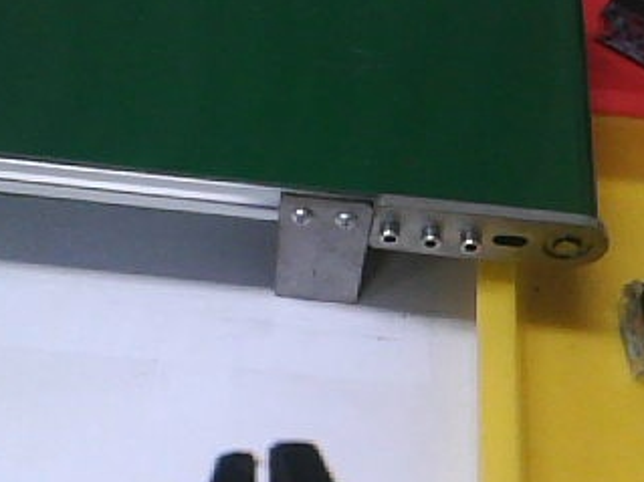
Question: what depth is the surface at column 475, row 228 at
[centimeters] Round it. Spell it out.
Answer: thirty-five centimetres

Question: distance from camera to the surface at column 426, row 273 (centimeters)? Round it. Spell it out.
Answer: forty-one centimetres

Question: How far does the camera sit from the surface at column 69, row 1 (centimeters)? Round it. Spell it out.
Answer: thirty-nine centimetres

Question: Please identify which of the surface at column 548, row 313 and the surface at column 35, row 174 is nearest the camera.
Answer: the surface at column 35, row 174

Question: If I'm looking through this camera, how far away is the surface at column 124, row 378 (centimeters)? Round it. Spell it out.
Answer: thirty-eight centimetres

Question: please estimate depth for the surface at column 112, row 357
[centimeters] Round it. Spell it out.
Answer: thirty-eight centimetres

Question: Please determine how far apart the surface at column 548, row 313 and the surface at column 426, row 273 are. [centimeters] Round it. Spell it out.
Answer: five centimetres

